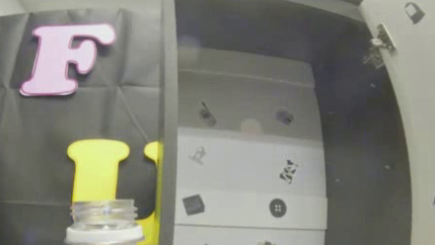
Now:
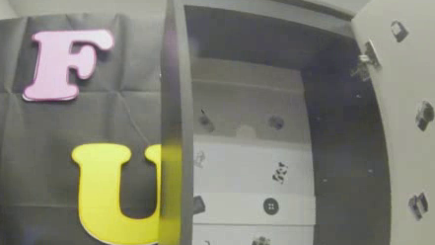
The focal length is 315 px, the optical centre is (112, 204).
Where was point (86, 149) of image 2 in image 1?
[82, 145]
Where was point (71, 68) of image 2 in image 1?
[70, 63]
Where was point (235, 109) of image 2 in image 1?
[239, 102]
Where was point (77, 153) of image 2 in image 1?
[73, 149]
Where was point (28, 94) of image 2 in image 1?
[25, 89]
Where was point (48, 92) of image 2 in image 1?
[46, 87]
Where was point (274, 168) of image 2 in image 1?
[282, 166]
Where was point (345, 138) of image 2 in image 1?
[359, 132]
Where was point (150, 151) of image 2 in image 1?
[149, 148]
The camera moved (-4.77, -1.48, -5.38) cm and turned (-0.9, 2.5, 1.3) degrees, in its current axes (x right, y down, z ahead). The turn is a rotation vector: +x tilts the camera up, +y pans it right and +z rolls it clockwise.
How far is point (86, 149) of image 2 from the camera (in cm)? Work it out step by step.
Match in image 1: (82, 145)
Lens distortion: too large to triangulate
Depth by eye ≈ 92.0 cm
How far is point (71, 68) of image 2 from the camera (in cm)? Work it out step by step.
Match in image 1: (70, 63)
Lens distortion: too large to triangulate
Depth by eye ≈ 97.9 cm
